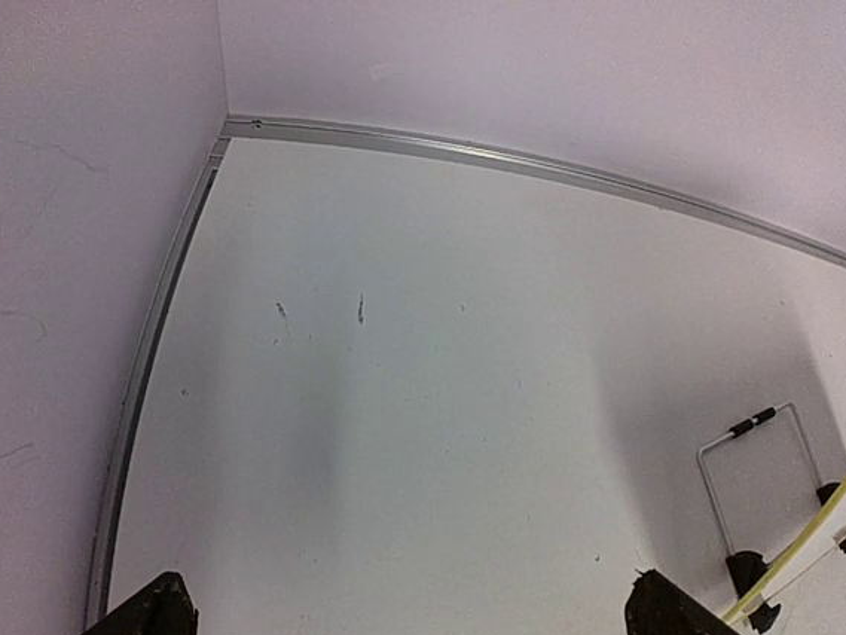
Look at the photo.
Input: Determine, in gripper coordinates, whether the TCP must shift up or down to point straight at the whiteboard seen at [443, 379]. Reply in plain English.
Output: For pointing at the whiteboard seen at [443, 379], the required vertical shift in the gripper's frame is down.
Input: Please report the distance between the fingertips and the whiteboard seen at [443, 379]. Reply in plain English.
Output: The distance from the fingertips to the whiteboard seen at [443, 379] is 29.2 centimeters.
